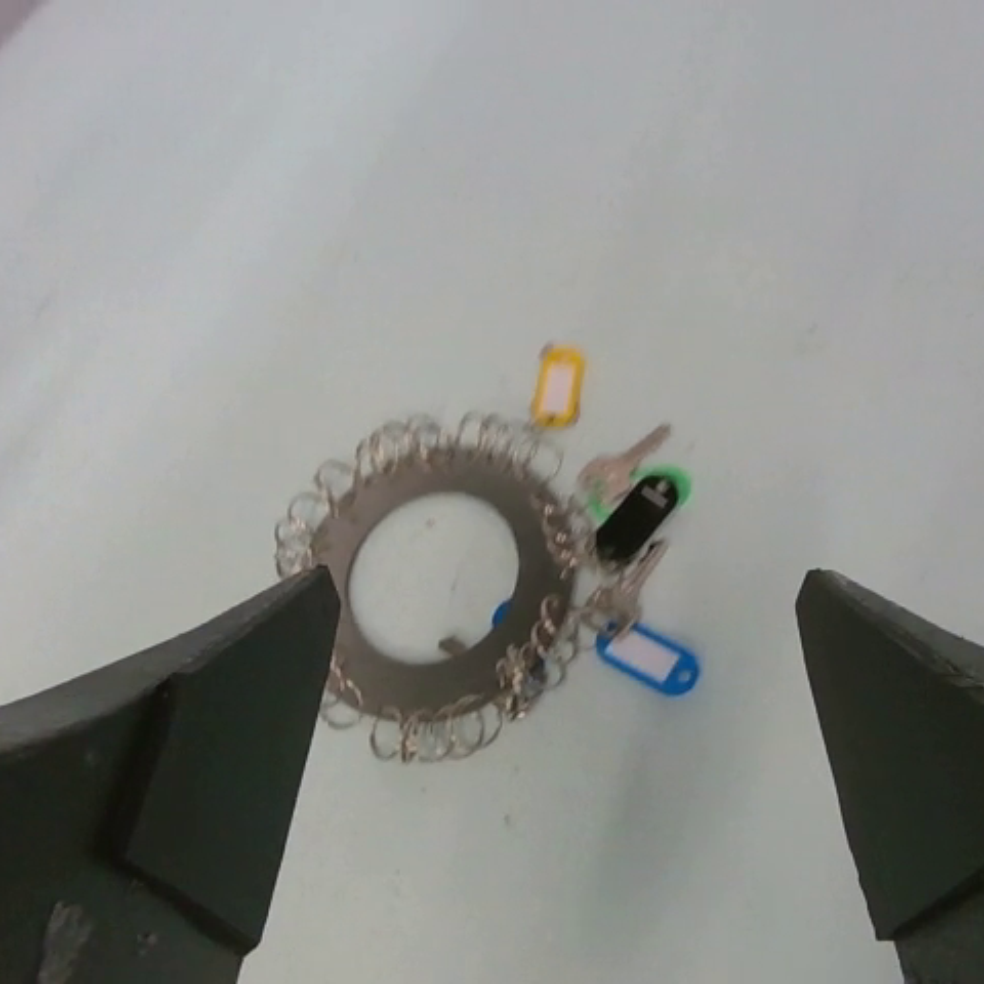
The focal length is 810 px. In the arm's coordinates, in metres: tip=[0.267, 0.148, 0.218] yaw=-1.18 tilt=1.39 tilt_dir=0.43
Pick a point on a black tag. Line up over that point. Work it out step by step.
Black tag: pixel (630, 525)
Going straight down, the gripper lands at: (677, 778)
Offset right in the picture ≈ -0.014 m
Offset up in the picture ≈ 0.115 m
Picture right, in the arm's axes = (cos(yaw), sin(yaw)) = (cos(-1.18), sin(-1.18)) = (0.381, -0.925)
Picture up, in the arm's axes = (-sin(yaw), cos(yaw)) = (0.925, 0.381)
Move = offset right * picture right + offset up * picture up = -0.014 * (0.381, -0.925) + 0.115 * (0.925, 0.381) = (0.101, 0.057) m
Target = tip + move = (0.267, 0.148) + (0.101, 0.057) = (0.368, 0.205) m
Distance to move = sqrt(0.101^2 + 0.057^2) = 0.116 m
Already lined up (within 0.02 m)? 0.116 >= 0.02, so no
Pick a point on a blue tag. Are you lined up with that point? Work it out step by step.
Blue tag: pixel (646, 661)
Going straight down, the gripper lands at: (677, 778)
Offset right in the picture ≈ -0.010 m
Offset up in the picture ≈ 0.049 m
Picture right, in the arm's axes = (cos(yaw), sin(yaw)) = (cos(-1.18), sin(-1.18)) = (0.381, -0.925)
Picture up, in the arm's axes = (-sin(yaw), cos(yaw)) = (0.925, 0.381)
Move = offset right * picture right + offset up * picture up = -0.010 * (0.381, -0.925) + 0.049 * (0.925, 0.381) = (0.042, 0.028) m
Target = tip + move = (0.267, 0.148) + (0.042, 0.028) = (0.309, 0.176) m
Distance to move = sqrt(0.042^2 + 0.028^2) = 0.050 m
Lined up (within 0.02 m)? 0.050 >= 0.02, so no
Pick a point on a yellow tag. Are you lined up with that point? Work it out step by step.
Yellow tag: pixel (558, 382)
Going straight down, the gripper lands at: (677, 778)
Offset right in the picture ≈ -0.049 m
Offset up in the picture ≈ 0.203 m
Picture right, in the arm's axes = (cos(yaw), sin(yaw)) = (cos(-1.18), sin(-1.18)) = (0.381, -0.925)
Picture up, in the arm's axes = (-sin(yaw), cos(yaw)) = (0.925, 0.381)
Move = offset right * picture right + offset up * picture up = -0.049 * (0.381, -0.925) + 0.203 * (0.925, 0.381) = (0.169, 0.123) m
Target = tip + move = (0.267, 0.148) + (0.169, 0.123) = (0.436, 0.271) m
Distance to move = sqrt(0.169^2 + 0.123^2) = 0.209 m
Lined up (within 0.02 m)? 0.209 >= 0.02, so no
